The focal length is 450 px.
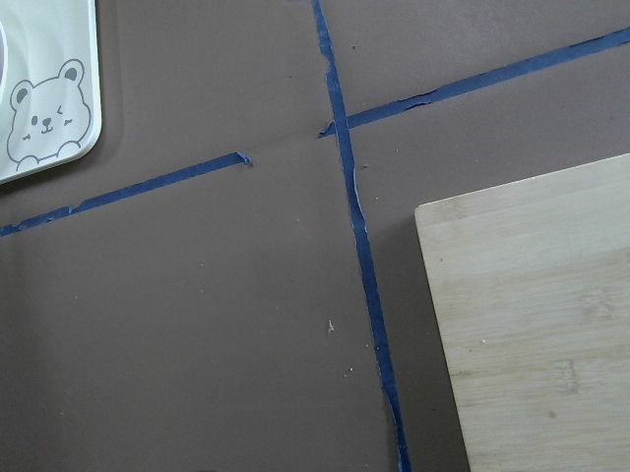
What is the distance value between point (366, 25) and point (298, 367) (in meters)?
0.266

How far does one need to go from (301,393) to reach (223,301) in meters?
0.094

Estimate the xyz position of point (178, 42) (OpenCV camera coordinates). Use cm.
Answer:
(-12.5, -17.5, 41.5)

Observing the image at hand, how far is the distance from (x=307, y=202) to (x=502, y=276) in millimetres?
148

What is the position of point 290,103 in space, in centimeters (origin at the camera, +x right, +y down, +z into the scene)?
(-2.0, -10.5, 36.6)

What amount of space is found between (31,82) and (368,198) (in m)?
0.389

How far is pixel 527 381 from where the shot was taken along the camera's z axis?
270 millimetres

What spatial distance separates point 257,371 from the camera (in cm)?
34.5

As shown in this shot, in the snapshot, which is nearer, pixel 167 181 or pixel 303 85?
pixel 303 85

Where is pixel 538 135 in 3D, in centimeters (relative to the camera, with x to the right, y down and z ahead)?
(14.7, -6.6, 30.1)

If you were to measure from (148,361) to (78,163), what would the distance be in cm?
20.3

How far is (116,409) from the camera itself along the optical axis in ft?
1.257

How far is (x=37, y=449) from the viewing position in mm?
406

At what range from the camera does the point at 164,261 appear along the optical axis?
38.7 cm

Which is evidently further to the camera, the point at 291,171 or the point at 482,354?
the point at 291,171

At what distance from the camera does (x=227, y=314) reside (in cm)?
36.0

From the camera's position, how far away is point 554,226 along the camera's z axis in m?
0.279

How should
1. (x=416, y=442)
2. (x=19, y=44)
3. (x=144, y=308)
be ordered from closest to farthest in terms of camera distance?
(x=416, y=442) < (x=144, y=308) < (x=19, y=44)

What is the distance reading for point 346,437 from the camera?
1.033ft

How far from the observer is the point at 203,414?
1.165 ft

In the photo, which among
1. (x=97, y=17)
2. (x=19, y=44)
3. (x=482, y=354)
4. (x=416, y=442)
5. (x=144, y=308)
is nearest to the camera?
(x=482, y=354)

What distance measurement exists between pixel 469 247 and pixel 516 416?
10.4 cm

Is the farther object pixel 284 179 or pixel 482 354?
pixel 284 179
